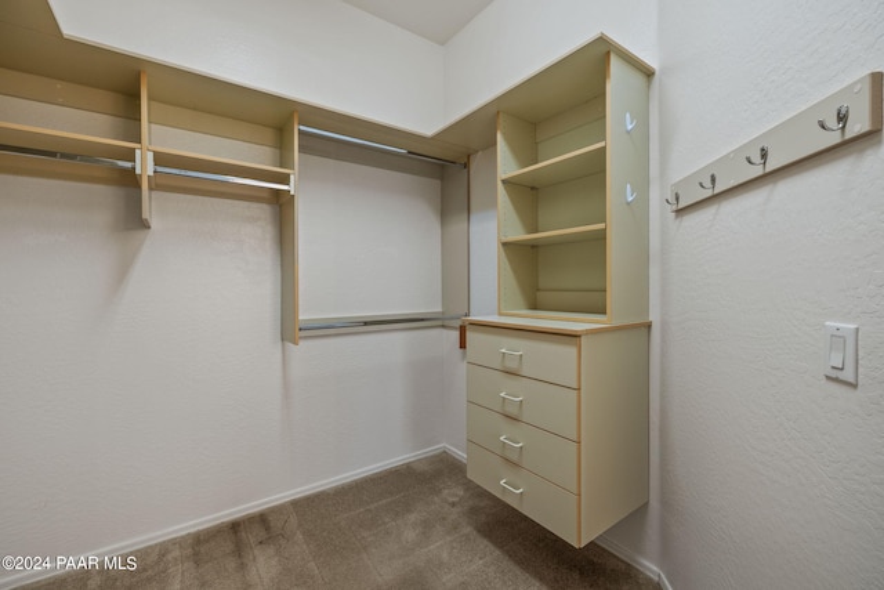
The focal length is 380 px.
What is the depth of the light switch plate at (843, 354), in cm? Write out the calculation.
Edges: (842, 323), (842, 382)
True span ~ 12.2 cm
Apparent span = 382 - 323 = 59 px
Distance = focal length * true span / apparent span = 380 * 12.2 / 59 = 78.6 cm
